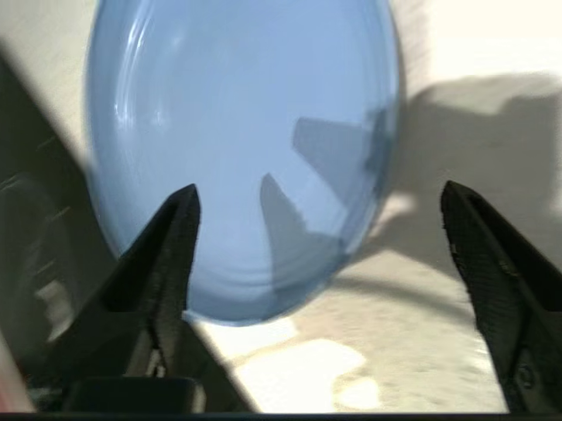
What's the 3D distance point (305, 178) to point (139, 207) in cm?
=> Roughly 12.5 centimeters
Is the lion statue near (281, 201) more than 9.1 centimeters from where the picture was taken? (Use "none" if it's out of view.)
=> none
